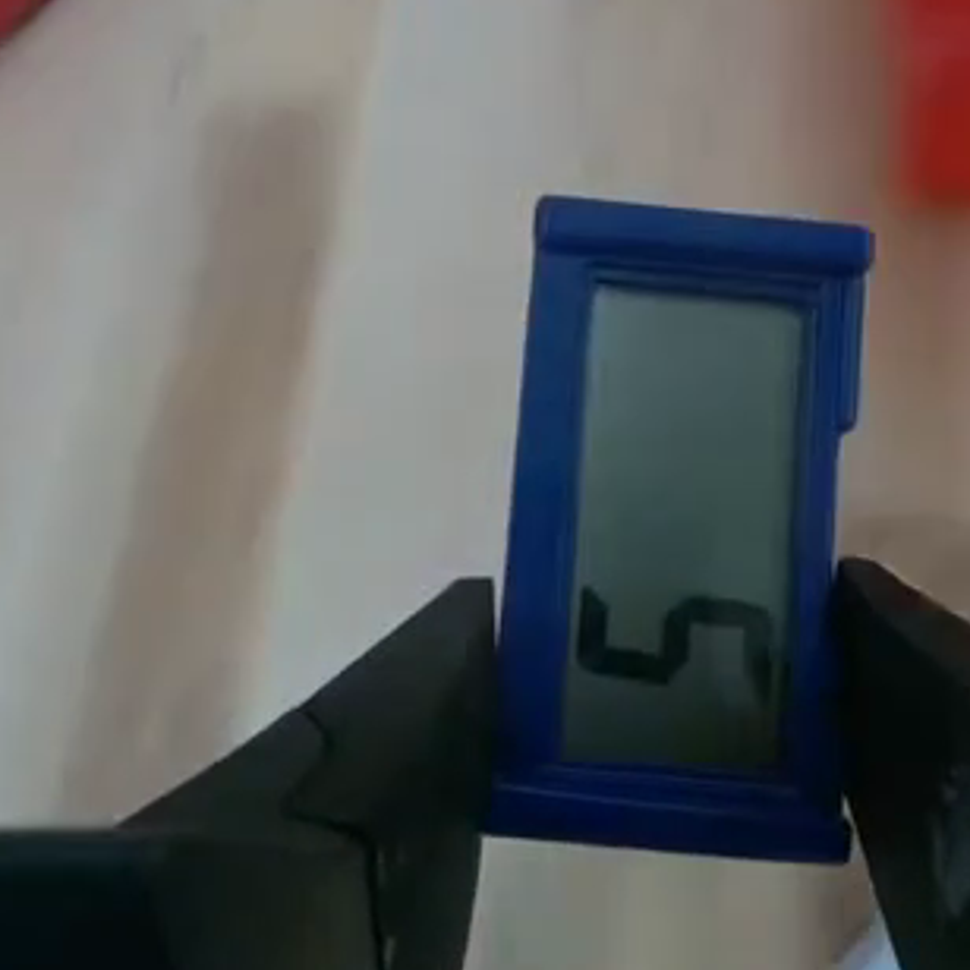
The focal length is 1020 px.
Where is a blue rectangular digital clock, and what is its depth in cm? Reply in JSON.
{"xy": [669, 747], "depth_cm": 9.5}
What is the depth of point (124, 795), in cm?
17.0
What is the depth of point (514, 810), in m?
0.09
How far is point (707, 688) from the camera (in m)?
0.10
